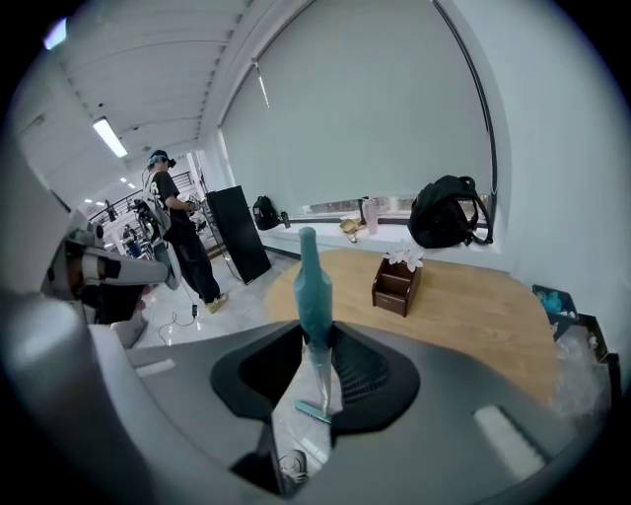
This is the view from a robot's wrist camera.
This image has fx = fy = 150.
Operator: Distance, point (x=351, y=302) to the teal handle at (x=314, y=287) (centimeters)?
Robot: 40.6 centimeters
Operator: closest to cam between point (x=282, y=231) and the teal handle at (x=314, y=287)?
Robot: The teal handle at (x=314, y=287)
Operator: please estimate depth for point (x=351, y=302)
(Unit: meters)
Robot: 0.453 meters
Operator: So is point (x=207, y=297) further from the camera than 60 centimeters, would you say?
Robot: Yes
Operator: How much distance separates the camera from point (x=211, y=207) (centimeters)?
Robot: 122.8 centimeters
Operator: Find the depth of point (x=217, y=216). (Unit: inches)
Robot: 50.1 inches
